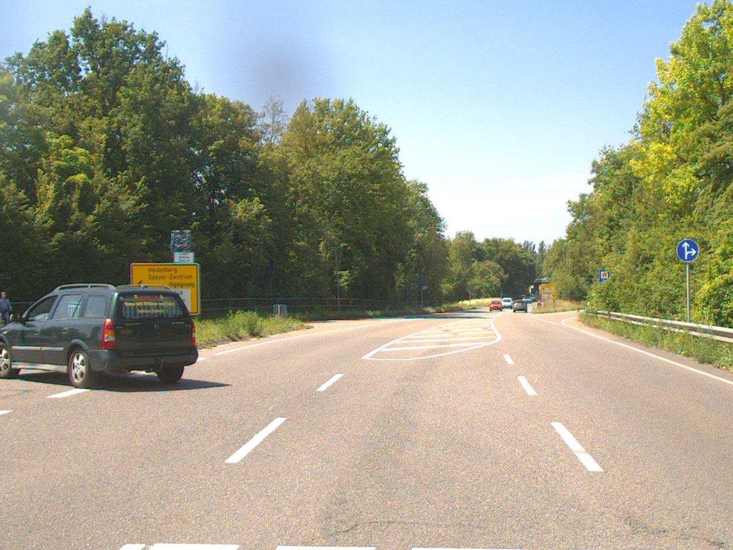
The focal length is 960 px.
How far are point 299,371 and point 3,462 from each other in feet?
31.0

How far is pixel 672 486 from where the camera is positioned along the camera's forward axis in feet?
23.9

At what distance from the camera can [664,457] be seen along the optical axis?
8.49m

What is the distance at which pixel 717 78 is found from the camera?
121 ft

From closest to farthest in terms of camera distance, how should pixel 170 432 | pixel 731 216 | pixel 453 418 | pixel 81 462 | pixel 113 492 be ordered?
1. pixel 113 492
2. pixel 81 462
3. pixel 170 432
4. pixel 453 418
5. pixel 731 216

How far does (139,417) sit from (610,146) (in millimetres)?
51080

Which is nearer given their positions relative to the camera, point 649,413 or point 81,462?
point 81,462

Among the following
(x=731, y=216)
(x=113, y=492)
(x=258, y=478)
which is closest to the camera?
(x=113, y=492)

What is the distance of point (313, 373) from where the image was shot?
1703 cm

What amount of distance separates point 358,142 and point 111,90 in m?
25.5

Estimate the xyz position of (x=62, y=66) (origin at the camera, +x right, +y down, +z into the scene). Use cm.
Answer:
(-1564, -1023, 5103)

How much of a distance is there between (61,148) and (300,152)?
1140 inches

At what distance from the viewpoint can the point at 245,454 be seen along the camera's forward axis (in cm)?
875

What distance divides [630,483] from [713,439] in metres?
2.69

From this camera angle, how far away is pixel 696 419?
11.1 m

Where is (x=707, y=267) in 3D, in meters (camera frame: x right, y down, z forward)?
(9.31, -0.19, 25.45)

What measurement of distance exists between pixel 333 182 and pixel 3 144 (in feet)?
92.9

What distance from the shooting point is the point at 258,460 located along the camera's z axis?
27.6ft

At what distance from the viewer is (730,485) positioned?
7301 millimetres

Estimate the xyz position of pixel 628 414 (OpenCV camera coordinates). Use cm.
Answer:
(321, 163, 1147)

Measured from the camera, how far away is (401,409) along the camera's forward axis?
11.9 meters

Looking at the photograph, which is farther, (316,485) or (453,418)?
(453,418)

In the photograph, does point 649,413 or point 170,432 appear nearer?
point 170,432
